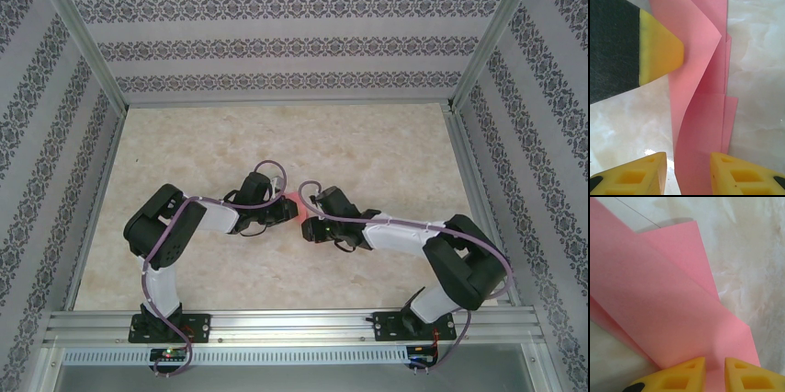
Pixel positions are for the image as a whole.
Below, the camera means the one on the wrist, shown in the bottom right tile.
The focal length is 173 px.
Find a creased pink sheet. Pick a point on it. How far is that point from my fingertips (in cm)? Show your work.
Where the fingertips would meet: at (715, 365), depth ≈ 9.4 cm
Creased pink sheet: at (664, 305), depth ≈ 7.4 cm
Forward = object depth - fingertip depth = 7.4 - 9.4 = -2.0 cm
Right of the fingertips ≈ -2.2 cm
Down from the fingertips ≈ -3.3 cm
Total distance = √(forward² + right² + down²) = √((-2.0)² + (-2.2)² + (-3.3)²) = 4.4 cm
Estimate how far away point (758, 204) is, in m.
0.14
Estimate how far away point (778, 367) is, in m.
0.20
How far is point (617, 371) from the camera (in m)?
0.07
